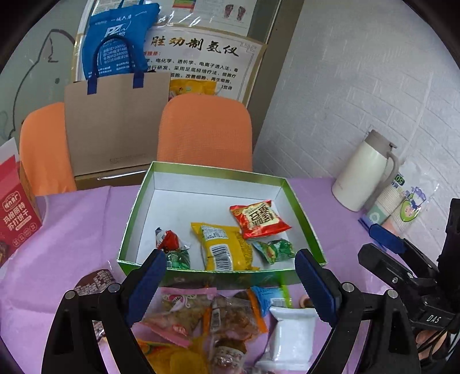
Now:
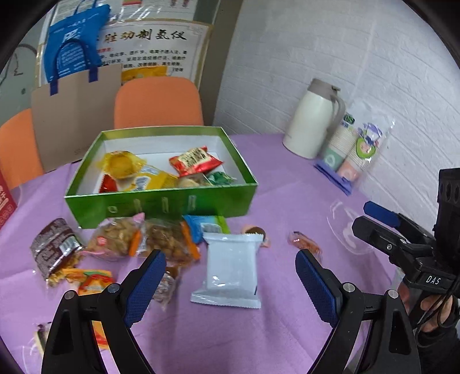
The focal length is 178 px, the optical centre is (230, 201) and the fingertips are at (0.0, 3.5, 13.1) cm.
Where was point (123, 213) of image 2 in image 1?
[189, 282]
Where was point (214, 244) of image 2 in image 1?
[282, 321]
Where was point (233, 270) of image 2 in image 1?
[295, 344]
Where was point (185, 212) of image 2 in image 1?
[253, 284]
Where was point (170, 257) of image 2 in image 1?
[240, 331]
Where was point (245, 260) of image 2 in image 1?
[306, 335]
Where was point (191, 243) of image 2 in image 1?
[259, 317]
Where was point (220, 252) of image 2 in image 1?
[287, 329]
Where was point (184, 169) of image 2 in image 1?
[248, 227]
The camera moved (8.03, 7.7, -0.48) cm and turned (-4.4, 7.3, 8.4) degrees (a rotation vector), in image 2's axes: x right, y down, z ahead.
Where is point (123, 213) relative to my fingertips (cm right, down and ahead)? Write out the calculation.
In image 1: (189, 282)
Lens distortion: too large to triangulate
Depth ≈ 20.3 cm
Right of the camera ≈ -14.2 cm
Down from the camera ≈ 1.4 cm
From the fingertips = (right, down, depth) - fingertips = (-14.2, 1.4, 20.3) - (0.0, 3.5, 13.1) = (-14.2, -2.1, 7.2) cm
Would closing now pinch that exact spot? no
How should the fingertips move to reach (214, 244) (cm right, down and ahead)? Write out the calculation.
In image 1: (282, 321)
Lens distortion: too large to triangulate
Depth ≈ 20.4 cm
Right of the camera = (x - centre x) * depth / focal length = (214 - 230) * 20.4 / 178 = -1.8 cm
Down from the camera = (y - centre y) * depth / focal length = (244 - 201) * 20.4 / 178 = 4.9 cm
From the fingertips = (right, down, depth) - fingertips = (-1.8, 4.9, 20.4) - (0.0, 3.5, 13.1) = (-1.8, 1.4, 7.3) cm
Would closing now pinch that exact spot? no
